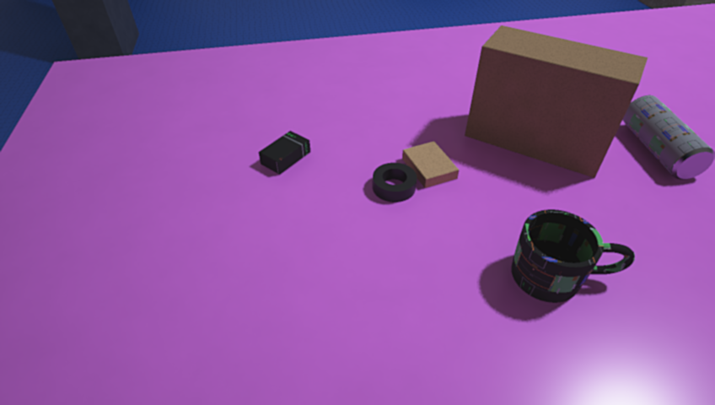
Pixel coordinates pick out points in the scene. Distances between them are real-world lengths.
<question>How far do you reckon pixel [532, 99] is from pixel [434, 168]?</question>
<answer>154 mm.</answer>
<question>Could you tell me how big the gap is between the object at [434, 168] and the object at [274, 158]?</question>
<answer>131 mm.</answer>
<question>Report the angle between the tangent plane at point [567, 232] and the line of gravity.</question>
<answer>1 deg.</answer>
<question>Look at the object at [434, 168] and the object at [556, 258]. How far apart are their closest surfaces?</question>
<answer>137 mm.</answer>
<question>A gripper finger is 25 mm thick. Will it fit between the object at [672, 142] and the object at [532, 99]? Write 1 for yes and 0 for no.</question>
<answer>1</answer>
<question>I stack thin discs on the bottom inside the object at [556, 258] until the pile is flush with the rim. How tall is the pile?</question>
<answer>59 mm.</answer>
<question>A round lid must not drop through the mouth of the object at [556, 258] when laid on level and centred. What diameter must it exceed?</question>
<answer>67 mm.</answer>
